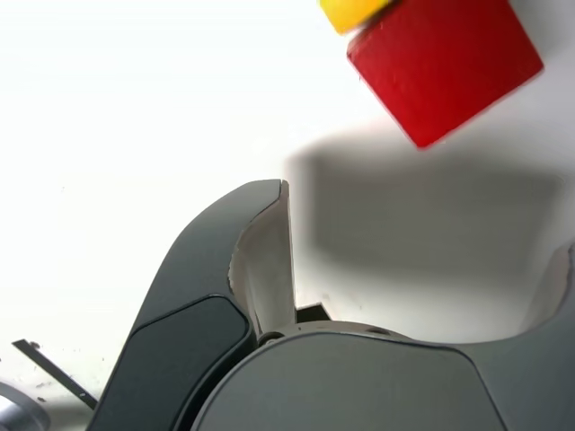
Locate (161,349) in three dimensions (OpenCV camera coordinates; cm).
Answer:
(-2.3, 2.5, 6.5)

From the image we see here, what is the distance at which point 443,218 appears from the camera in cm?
17.0

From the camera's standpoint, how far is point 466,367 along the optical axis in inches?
2.13

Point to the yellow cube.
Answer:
(354, 10)

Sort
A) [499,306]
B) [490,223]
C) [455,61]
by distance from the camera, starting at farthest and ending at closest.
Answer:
[499,306]
[490,223]
[455,61]

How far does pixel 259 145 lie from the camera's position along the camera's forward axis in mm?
168

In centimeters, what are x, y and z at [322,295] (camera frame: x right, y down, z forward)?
(2.3, 4.8, 21.2)

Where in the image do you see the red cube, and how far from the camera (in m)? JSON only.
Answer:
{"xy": [445, 63], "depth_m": 0.102}

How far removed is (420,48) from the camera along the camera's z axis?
10.1 cm

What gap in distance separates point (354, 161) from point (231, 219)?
0.086m

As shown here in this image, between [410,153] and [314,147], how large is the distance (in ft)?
0.140

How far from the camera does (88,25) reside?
153mm

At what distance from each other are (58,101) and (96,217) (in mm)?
69

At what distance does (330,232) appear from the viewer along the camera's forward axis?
18.7 cm

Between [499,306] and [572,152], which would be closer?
[572,152]

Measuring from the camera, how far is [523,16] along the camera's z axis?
0.404 ft

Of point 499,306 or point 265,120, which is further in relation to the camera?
point 499,306

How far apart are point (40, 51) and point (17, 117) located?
0.043 meters

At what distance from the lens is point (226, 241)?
0.089 meters
